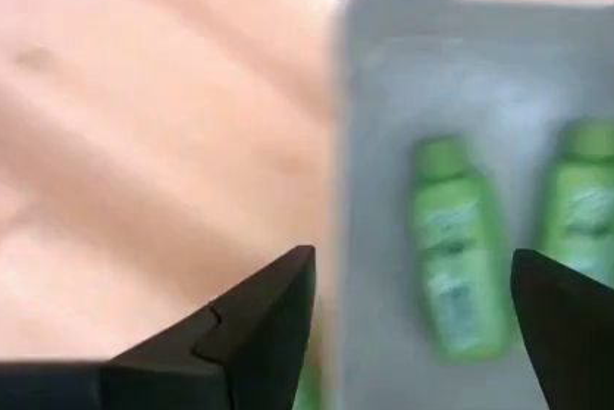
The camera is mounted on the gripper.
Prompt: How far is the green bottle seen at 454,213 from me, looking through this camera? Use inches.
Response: About 8 in from the camera.

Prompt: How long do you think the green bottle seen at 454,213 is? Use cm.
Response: 10 cm end to end.

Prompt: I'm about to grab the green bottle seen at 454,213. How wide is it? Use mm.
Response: Close to 36 mm.

